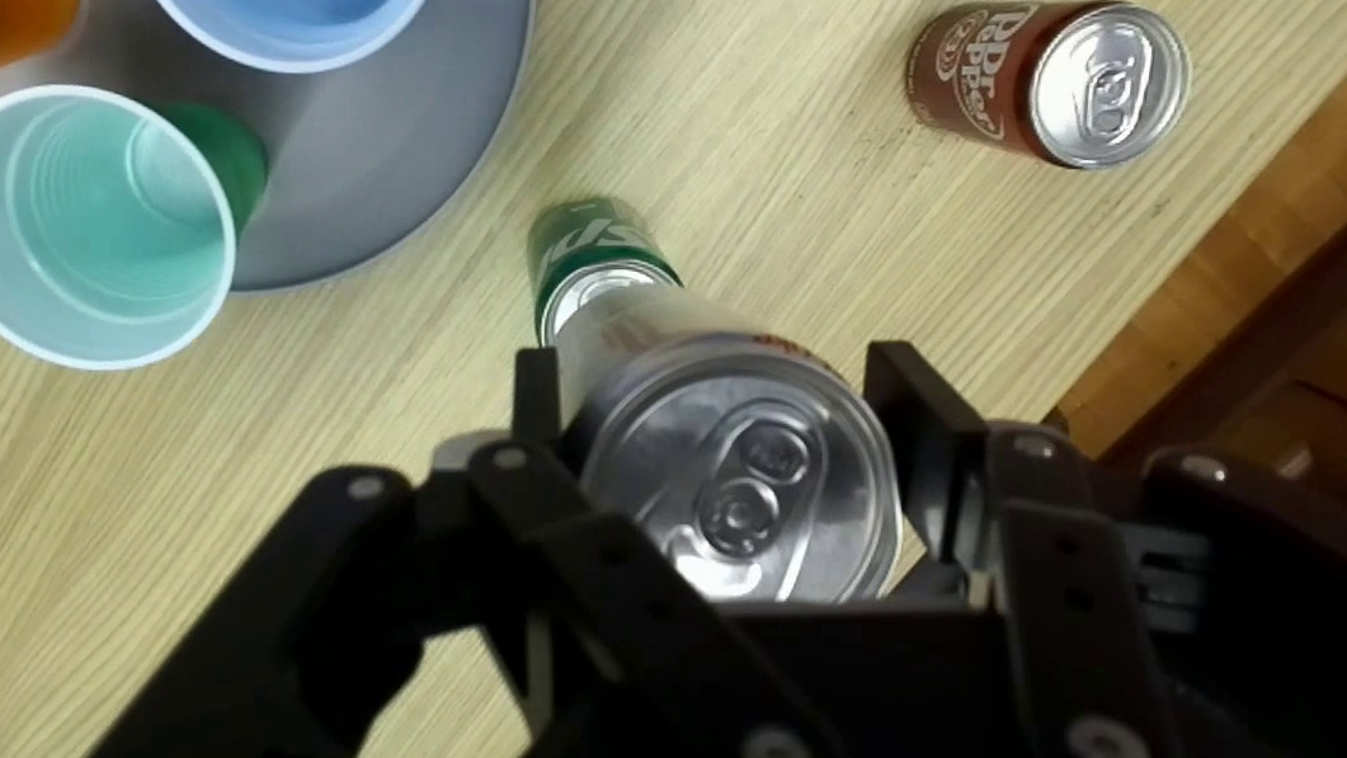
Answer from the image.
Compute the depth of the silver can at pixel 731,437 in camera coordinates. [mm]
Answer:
approximately 147 millimetres
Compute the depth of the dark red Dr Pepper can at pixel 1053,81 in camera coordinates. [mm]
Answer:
approximately 311 millimetres
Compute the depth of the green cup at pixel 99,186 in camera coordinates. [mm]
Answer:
approximately 355 millimetres
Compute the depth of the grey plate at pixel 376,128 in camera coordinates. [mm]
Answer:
approximately 406 millimetres
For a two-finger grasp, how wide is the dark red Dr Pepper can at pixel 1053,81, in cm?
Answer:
approximately 5.5 centimetres
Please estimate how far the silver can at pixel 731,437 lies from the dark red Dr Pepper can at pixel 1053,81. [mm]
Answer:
approximately 237 millimetres
